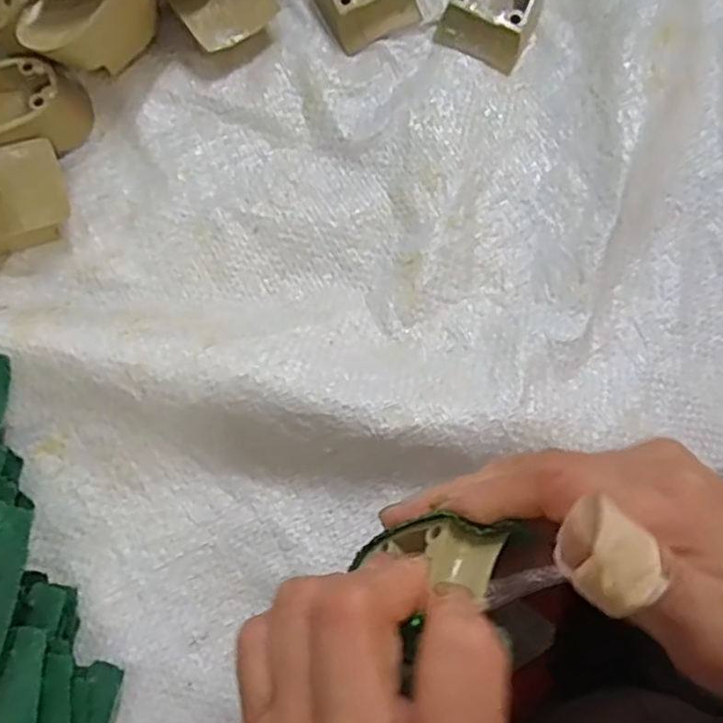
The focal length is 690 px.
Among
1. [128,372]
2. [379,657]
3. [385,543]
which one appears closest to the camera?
[379,657]

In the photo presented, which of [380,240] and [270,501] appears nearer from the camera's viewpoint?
[270,501]

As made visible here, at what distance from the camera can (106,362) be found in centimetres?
26.4

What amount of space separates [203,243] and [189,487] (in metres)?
0.106

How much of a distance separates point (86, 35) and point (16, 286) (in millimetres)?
108

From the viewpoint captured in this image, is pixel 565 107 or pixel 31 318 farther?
pixel 565 107

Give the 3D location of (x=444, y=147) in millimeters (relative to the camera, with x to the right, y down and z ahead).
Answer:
(37, -95, 317)

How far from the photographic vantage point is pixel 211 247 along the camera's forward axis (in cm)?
30.5

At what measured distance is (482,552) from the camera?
0.199 meters

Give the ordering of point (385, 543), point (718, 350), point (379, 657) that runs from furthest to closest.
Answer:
1. point (718, 350)
2. point (385, 543)
3. point (379, 657)

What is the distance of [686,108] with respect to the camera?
1.057 ft

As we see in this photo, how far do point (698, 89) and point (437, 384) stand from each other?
189 millimetres

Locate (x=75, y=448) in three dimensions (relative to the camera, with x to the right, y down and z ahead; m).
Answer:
(-0.117, 0.036, 0.279)

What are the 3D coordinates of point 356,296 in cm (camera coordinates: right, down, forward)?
(-0.2, -2.7, 30.0)

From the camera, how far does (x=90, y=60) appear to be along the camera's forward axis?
307 mm

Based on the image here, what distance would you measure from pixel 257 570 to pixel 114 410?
86 millimetres

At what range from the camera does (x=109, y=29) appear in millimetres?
305

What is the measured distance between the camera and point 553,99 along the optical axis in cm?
32.7

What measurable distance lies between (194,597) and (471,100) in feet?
0.819

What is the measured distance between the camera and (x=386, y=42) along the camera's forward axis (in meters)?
0.335

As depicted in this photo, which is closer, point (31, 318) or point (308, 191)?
point (31, 318)

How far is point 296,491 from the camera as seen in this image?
0.279 meters
